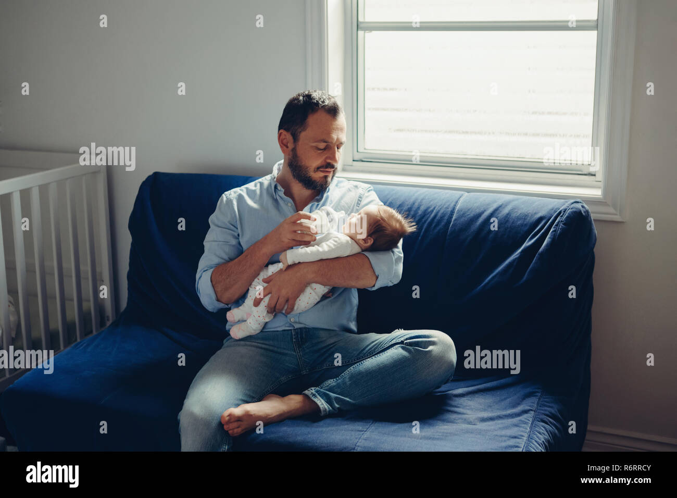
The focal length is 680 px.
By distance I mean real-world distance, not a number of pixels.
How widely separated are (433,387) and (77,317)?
1.54 m

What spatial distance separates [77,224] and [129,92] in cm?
61

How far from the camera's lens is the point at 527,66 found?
2.34 m

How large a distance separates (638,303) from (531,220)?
48 cm

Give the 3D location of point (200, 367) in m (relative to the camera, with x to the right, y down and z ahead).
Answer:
(-0.44, 0.37, 2.15)

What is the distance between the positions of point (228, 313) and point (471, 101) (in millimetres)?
1157

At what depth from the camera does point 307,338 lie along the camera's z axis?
6.37ft

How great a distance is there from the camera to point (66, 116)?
2.91 m

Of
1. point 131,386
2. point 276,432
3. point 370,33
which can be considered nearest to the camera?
point 276,432

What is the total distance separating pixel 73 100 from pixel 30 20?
39 cm

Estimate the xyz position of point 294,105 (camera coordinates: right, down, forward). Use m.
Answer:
(-0.13, -0.42, 2.01)

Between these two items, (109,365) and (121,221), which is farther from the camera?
(121,221)

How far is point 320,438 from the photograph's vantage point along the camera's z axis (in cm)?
167

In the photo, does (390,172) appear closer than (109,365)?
No

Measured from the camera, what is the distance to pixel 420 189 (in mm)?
2279

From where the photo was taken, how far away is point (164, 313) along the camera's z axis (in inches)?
94.5

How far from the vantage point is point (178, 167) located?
2762mm

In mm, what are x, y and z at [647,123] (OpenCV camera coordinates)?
(930, -379, 2057)

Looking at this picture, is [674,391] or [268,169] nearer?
[674,391]

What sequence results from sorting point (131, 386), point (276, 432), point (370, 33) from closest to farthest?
point (276, 432) < point (131, 386) < point (370, 33)

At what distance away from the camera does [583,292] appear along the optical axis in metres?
1.96

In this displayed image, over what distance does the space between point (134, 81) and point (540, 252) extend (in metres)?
1.76

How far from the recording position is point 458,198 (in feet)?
7.21
